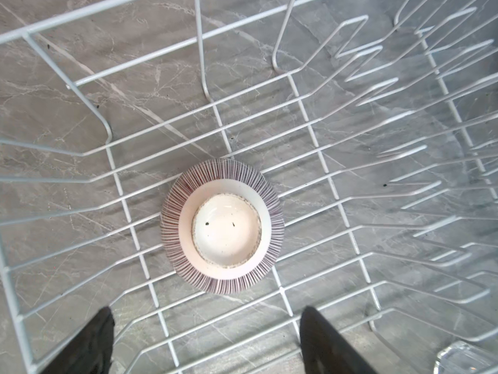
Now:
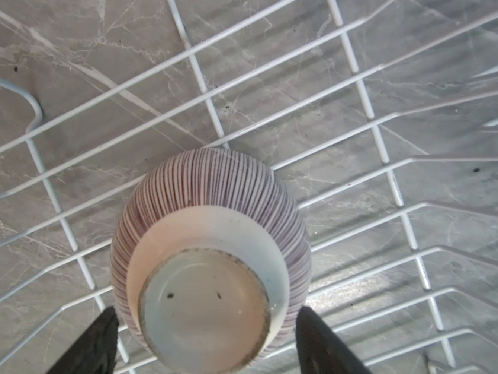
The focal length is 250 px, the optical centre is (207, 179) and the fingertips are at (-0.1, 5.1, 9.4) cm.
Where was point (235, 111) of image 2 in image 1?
[237, 141]
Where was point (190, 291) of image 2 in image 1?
[218, 222]
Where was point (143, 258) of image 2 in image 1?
[194, 199]
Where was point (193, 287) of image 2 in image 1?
[219, 220]
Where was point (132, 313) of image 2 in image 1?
[182, 240]
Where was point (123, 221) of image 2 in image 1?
[174, 190]
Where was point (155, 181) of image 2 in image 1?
[195, 169]
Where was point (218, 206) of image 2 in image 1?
[233, 179]
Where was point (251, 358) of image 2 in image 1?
[251, 255]
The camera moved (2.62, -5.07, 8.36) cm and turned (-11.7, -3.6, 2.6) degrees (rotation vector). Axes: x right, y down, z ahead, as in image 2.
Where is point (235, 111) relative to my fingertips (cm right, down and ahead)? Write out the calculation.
In image 1: (237, 141)
Lens distortion: small
With the camera's turn undone = (237, 141) rotated by (11.7, 3.6, -2.6) degrees = (252, 84)
Disparity in y = 84 − 111 = -27 px
Pixels from centre = 84 − 179 = -95 px
Depth = (focal length × move down − pixels from centre × move ahead) ÷ disparity = (250 × (-5.07) − (-95) × 8.36) ÷ (-27) = (-1267.5 − (-794.2)) ÷ (-27) = -473.3 ÷ (-27) = 17.5 cm
Right of the camera ≈ 1.9 cm
Down from the camera ≈ -4.5 cm
Offset = (right, down, depth) − fingertips = (1.9, -4.5, 17.5) − (-0.1, 5.1, 9.4) = (2.0, -9.6, 8.1) cm
Between the fingers? no
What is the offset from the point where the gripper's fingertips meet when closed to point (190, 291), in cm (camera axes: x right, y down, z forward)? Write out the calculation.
In image 1: (218, 222)
Lens distortion: small
With the camera's turn undone = (218, 222) rotated by (11.7, 3.6, -2.6) degrees = (234, 170)
Disparity in y = 170 − 291 = -121 px
Pixels from centre = 170 − 179 = -9 px
Depth = (focal length × move down − pixels from centre × move ahead) ÷ disparity = (250 × (-5.07) − (-9) × 8.36) ÷ (-121) = (-1267.5 − (-75.24)) ÷ (-121) = -1192.26 ÷ (-121) = 9.9 cm
Right of the camera ≈ -0.7 cm
Down from the camera ≈ 4.1 cm
Offset = (right, down, depth) − fingertips = (-0.7, 4.1, 9.9) − (-0.1, 5.1, 9.4) = (-0.6, -1.0, 0.5) cm
Between the fingers? maybe
